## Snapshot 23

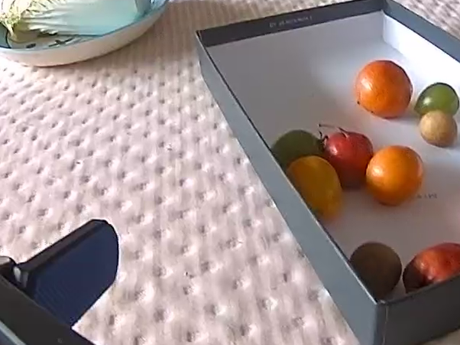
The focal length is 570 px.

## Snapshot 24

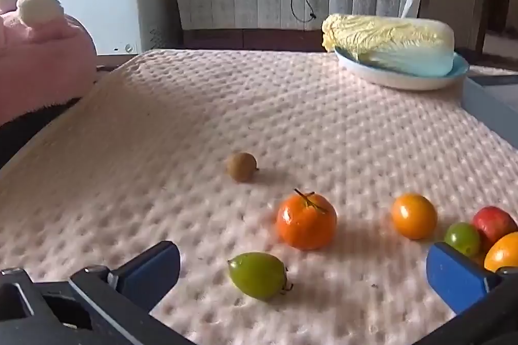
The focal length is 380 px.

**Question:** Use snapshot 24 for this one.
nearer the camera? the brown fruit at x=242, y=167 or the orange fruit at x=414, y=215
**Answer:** orange fruit

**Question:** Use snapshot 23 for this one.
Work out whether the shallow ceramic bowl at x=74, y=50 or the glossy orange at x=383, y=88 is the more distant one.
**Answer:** shallow ceramic bowl

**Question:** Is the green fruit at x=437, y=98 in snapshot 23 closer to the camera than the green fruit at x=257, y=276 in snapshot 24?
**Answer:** no

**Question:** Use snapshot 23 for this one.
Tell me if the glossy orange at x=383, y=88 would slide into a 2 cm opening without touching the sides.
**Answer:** no

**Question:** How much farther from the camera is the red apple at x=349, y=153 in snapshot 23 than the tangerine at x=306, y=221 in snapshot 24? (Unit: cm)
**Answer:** 7.7

